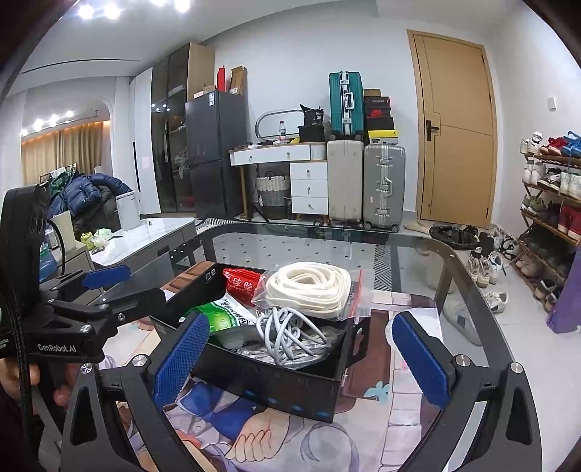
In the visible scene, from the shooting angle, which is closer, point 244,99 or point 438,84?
point 438,84

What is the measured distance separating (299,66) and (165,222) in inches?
90.01

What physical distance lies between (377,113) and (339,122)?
40.8 centimetres

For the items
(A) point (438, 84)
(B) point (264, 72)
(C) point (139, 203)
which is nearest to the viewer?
(A) point (438, 84)

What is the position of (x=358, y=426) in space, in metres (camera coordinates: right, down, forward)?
(0.054, 0.162, 0.154)

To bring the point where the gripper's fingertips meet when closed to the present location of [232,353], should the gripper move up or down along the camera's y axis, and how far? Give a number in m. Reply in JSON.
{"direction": "down", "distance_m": 0.043}

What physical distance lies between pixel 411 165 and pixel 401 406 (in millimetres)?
2533

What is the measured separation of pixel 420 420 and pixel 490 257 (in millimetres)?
1554

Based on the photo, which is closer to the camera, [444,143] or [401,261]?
[401,261]

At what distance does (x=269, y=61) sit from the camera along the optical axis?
2.004 metres

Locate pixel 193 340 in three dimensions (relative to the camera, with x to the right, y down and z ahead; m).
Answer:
(-0.047, 0.039, 0.084)

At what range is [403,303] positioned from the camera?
31.9 cm

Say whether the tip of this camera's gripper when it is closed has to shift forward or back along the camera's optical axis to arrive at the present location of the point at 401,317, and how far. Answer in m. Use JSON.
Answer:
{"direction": "back", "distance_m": 0.036}

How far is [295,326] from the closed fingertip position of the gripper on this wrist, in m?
0.058

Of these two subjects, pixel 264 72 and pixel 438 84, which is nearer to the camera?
pixel 438 84

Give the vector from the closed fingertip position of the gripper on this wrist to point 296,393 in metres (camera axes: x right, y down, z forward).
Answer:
(-0.005, 0.076, 0.022)

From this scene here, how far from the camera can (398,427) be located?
145 mm

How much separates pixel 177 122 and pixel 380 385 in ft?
10.995

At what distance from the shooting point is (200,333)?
0.092 meters

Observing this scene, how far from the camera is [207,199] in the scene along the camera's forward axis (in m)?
2.509

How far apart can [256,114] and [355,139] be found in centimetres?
134.0

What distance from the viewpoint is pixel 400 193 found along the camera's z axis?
1853 millimetres

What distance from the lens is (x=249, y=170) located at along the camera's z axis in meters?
2.486

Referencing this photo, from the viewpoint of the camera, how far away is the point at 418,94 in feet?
5.751

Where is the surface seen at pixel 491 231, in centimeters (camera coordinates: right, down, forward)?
(214.4, -22.4, 180.9)

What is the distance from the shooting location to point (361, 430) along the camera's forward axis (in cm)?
15.0

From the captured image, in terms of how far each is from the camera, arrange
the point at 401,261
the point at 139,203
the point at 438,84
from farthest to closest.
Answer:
the point at 139,203 > the point at 438,84 > the point at 401,261
